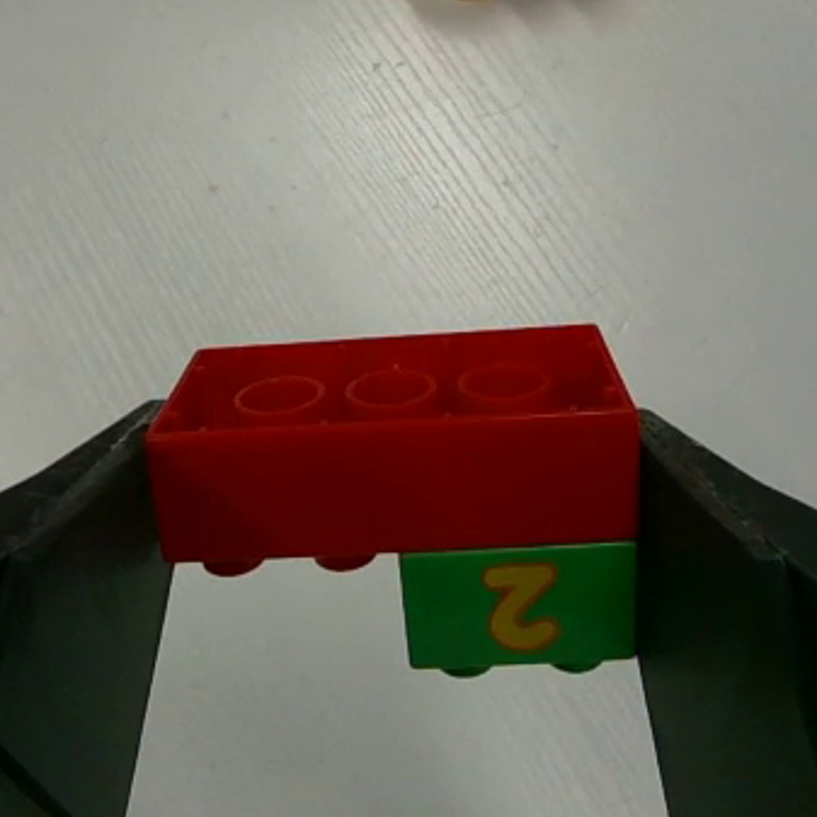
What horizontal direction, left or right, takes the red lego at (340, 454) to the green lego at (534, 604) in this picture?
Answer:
right
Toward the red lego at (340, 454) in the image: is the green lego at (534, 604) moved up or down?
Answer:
up
